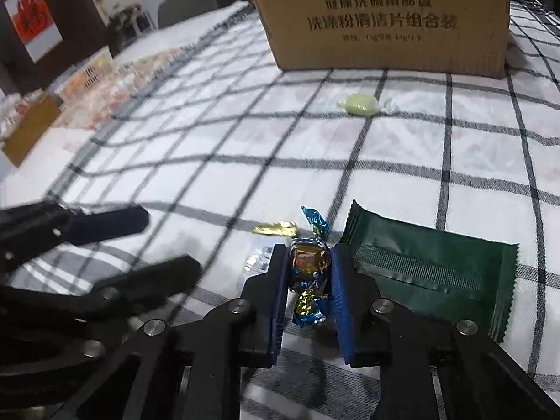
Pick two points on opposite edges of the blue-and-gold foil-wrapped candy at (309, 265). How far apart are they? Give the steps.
Real size ≈ 2.3 cm
Opposite edges: (309, 289), (310, 238)
Size in pixels = √((310 - 309)² + (289 - 238)²) = 51 px
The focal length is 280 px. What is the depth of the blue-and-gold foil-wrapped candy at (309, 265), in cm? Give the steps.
Distance from the camera = focal length · real size / size in pixels = 280 · 2.3 / 51 = 12.6 cm
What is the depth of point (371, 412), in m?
0.09
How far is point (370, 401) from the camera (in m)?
0.09
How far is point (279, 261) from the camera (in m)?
0.11
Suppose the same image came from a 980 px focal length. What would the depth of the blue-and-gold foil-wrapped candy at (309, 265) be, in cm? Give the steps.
Distance from the camera = focal length · real size / size in pixels = 980 · 2.3 / 51 = 44.2 cm
